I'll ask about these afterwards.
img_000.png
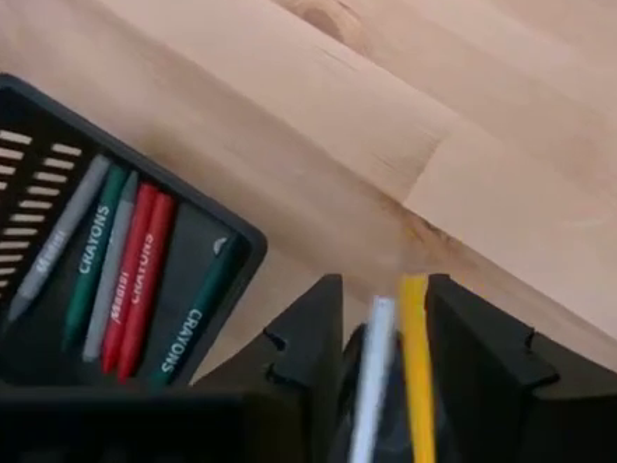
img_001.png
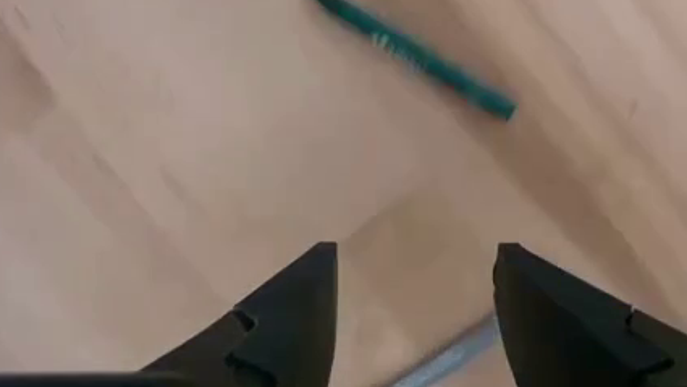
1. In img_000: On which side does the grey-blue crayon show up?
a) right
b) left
b
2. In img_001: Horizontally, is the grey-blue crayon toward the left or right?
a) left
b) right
b
